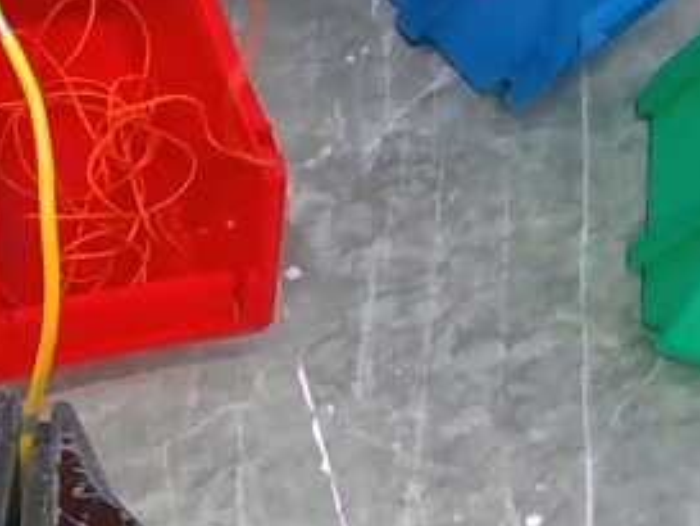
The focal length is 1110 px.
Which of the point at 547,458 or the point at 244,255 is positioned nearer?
the point at 244,255

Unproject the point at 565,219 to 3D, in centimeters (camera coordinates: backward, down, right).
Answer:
(-56.0, -2.0, 9.7)

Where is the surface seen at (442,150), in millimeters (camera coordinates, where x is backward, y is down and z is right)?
(-548, -53, 40)

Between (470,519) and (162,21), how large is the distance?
240mm

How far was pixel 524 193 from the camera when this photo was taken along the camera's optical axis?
0.557 meters

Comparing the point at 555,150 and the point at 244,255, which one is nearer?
the point at 244,255

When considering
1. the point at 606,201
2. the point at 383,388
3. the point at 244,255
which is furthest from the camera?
the point at 606,201

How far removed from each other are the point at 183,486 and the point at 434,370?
0.416 ft

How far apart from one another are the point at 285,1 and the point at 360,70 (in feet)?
0.162

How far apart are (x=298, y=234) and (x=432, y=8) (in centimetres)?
13.2

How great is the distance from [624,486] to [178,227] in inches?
8.71

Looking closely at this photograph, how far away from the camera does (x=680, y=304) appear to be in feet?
1.679

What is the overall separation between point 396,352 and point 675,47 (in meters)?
0.258

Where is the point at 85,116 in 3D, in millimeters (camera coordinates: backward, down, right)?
(-468, -63, -113)

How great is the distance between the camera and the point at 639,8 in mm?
567

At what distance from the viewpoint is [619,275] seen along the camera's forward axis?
22.02 inches

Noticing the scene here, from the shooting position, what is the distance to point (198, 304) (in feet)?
1.364

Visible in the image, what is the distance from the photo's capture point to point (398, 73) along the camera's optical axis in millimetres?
556

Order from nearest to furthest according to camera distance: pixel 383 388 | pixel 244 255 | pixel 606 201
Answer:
pixel 244 255
pixel 383 388
pixel 606 201

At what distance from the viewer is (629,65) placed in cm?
62.1

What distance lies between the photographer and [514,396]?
50.7 centimetres

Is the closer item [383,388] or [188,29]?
[188,29]

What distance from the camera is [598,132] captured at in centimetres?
59.3
